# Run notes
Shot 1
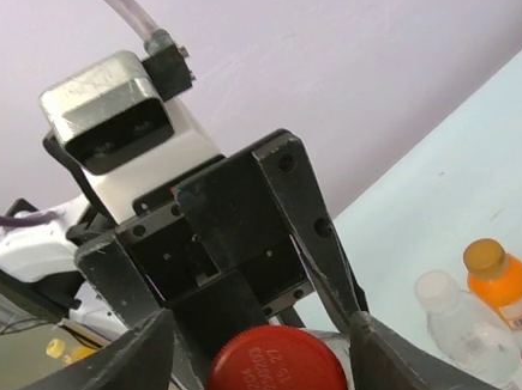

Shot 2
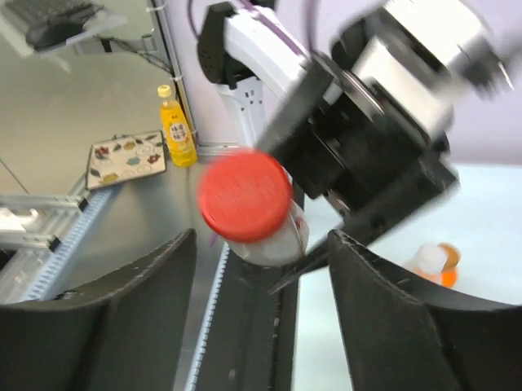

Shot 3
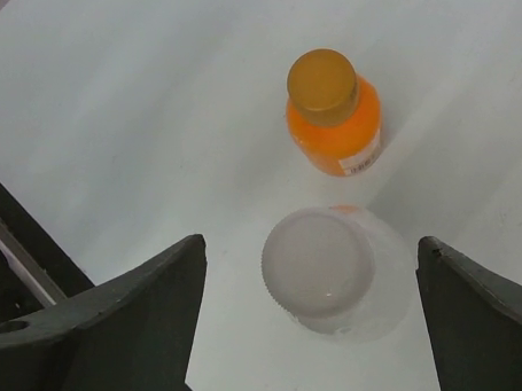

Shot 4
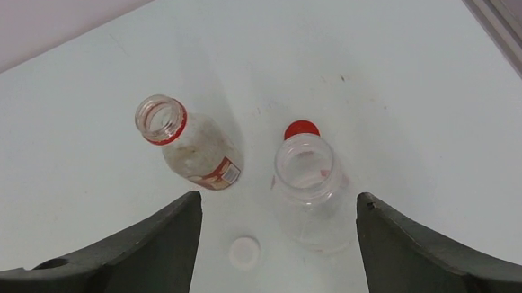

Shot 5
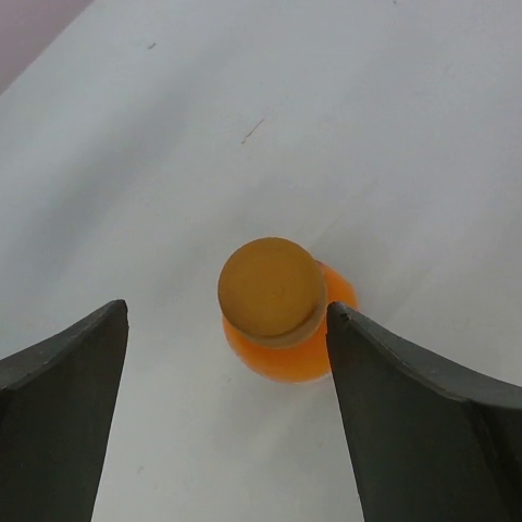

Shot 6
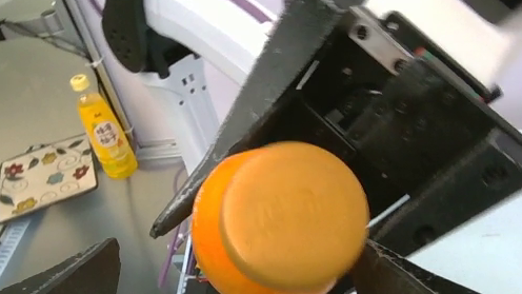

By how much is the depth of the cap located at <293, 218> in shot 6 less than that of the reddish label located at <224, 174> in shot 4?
24.9 centimetres
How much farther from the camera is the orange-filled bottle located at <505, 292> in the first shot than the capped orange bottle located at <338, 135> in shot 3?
20.3 centimetres
